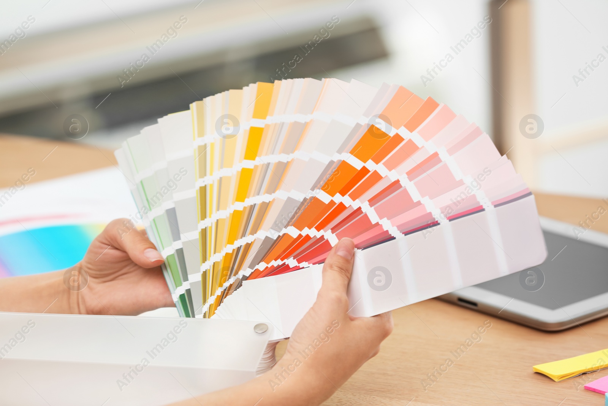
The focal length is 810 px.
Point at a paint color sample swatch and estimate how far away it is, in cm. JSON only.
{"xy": [323, 193], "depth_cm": 57.9}
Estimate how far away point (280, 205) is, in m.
0.590
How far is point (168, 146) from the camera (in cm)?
65.0
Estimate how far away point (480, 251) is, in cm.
54.5
